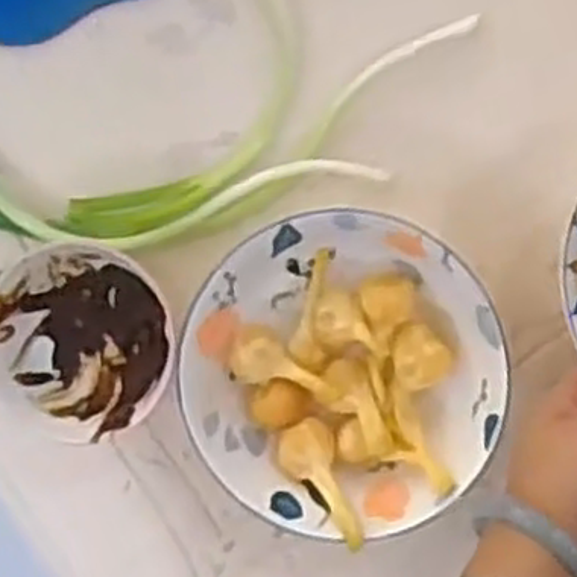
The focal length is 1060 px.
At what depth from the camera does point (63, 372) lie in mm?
645

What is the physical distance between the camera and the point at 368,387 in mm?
595

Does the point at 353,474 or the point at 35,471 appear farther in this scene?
the point at 35,471

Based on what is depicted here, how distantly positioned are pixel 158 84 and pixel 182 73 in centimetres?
1.7

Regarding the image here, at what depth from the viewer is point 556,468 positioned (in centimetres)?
50.1

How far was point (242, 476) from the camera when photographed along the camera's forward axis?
2.005 ft

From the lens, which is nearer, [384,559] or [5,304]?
[5,304]

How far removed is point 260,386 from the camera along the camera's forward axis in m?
0.610

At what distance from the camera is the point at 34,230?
2.076 feet

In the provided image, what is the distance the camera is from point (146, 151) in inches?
25.18

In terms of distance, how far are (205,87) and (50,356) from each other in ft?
0.611

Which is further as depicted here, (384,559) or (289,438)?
(384,559)

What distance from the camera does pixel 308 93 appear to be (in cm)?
61.9

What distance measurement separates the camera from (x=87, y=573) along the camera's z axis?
2.240ft

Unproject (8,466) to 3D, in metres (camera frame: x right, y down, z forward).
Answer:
(-0.172, 0.109, 0.668)

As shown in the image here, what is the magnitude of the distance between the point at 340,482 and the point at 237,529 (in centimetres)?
8.9

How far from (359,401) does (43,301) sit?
0.199 m

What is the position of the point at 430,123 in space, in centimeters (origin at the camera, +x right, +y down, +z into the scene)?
(8.2, -9.6, 60.8)

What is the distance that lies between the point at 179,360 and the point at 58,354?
10.1 cm

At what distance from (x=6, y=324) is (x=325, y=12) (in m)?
0.260

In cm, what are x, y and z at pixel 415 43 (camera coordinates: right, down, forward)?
(7.3, -14.2, 60.2)
